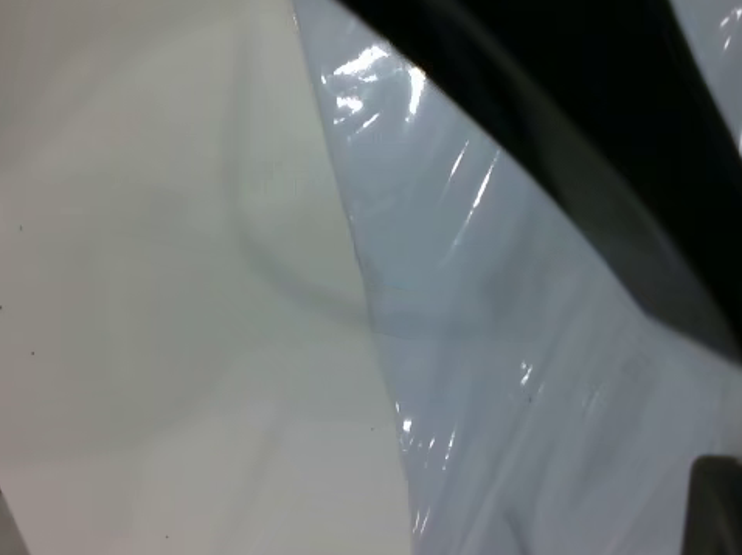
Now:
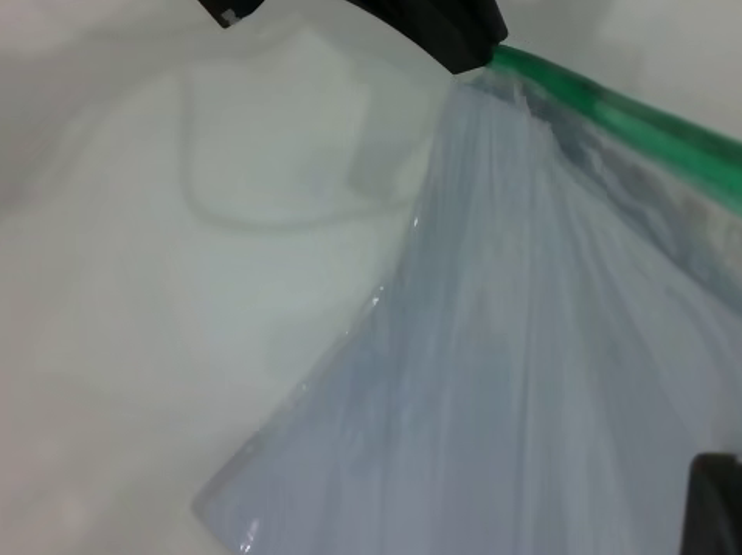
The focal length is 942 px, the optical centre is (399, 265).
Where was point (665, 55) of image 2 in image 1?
out of view
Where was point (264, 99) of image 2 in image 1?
out of view
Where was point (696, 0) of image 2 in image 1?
out of view
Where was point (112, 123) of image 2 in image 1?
out of view
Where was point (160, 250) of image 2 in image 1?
[218, 5]
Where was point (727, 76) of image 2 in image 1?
out of view
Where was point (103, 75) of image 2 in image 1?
out of view
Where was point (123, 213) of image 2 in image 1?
out of view
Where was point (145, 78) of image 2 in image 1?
out of view
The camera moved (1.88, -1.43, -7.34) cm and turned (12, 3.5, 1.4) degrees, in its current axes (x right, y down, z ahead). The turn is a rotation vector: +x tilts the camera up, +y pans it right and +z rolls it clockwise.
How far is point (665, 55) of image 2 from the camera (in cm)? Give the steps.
Same point in image 1: out of view, so can't triangulate
Estimated depth ≈ 41.6 cm
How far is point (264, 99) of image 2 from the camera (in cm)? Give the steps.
Same point in image 1: out of view, so can't triangulate
Estimated depth ≈ 47.3 cm
